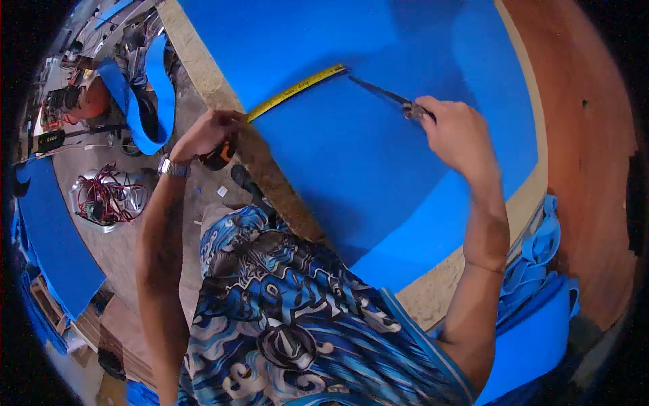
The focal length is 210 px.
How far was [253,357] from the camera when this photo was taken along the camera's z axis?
14.9 cm

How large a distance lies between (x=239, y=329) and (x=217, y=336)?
0.029 meters

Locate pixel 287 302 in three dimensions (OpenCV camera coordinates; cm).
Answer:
(-5.1, 12.5, 23.4)

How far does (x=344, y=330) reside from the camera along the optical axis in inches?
7.75

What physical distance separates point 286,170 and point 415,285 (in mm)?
546

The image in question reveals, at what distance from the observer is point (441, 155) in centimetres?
21.7

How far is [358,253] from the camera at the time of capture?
0.469m

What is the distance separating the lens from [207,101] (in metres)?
0.320

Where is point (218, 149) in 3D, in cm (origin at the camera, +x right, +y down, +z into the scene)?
(-17.6, -8.5, 29.4)

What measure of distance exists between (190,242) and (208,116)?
1.366 meters

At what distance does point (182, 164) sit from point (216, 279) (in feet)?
0.632

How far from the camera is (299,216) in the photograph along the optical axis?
1.407ft

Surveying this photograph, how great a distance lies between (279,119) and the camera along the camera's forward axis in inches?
13.71

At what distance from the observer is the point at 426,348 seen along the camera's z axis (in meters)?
0.167

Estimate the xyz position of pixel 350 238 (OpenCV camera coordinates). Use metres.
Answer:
(0.050, 0.081, 0.456)

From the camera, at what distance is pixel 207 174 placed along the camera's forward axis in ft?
3.793

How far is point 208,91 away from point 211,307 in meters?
0.382
